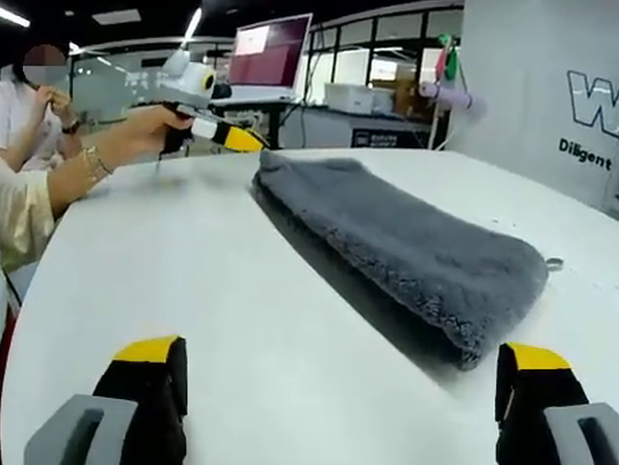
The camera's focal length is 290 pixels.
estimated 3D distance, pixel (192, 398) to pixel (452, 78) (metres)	2.56
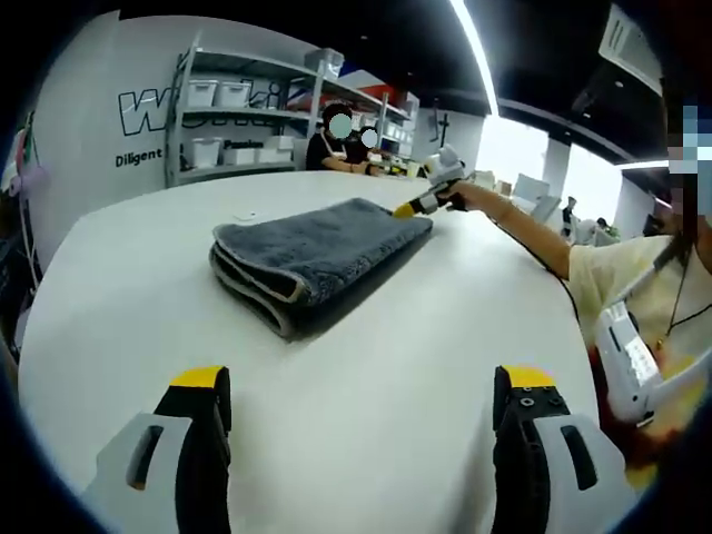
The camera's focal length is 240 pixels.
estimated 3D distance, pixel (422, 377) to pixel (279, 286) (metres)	0.13
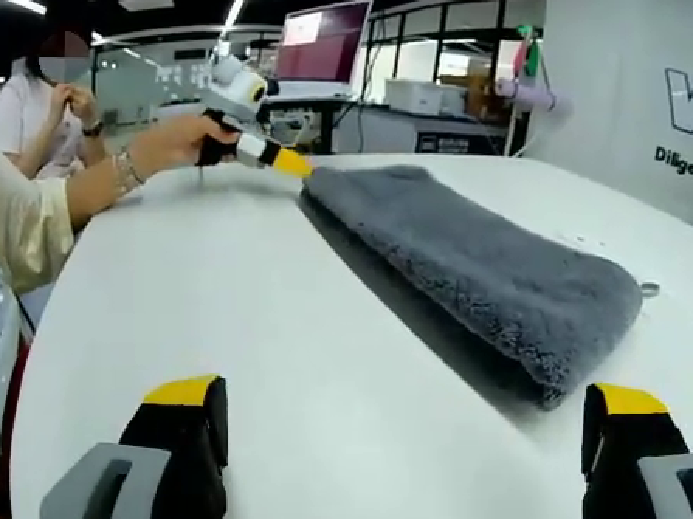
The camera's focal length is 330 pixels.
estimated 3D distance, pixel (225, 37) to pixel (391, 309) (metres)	7.26
